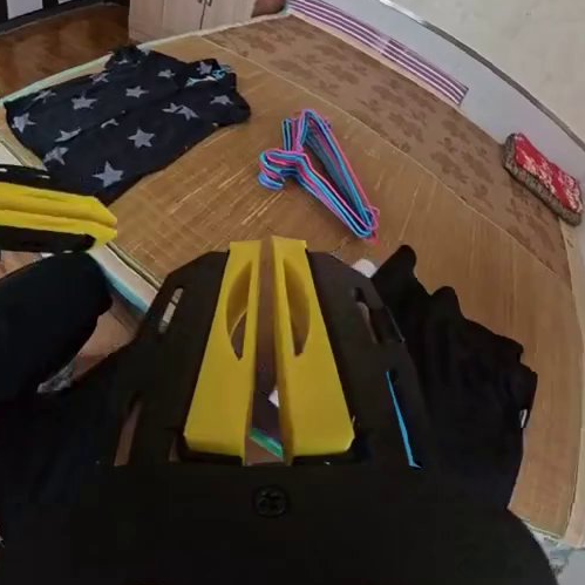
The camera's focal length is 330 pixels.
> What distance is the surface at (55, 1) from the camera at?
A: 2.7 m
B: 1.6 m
A
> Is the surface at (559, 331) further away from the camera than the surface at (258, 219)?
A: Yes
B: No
A
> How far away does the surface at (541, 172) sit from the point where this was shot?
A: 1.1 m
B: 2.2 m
B
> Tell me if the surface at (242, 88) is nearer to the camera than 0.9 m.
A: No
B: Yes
A
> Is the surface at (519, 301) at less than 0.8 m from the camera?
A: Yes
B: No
B
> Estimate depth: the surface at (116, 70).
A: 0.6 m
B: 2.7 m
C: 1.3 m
C
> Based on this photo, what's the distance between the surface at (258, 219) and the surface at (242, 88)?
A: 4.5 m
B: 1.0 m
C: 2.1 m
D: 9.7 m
B
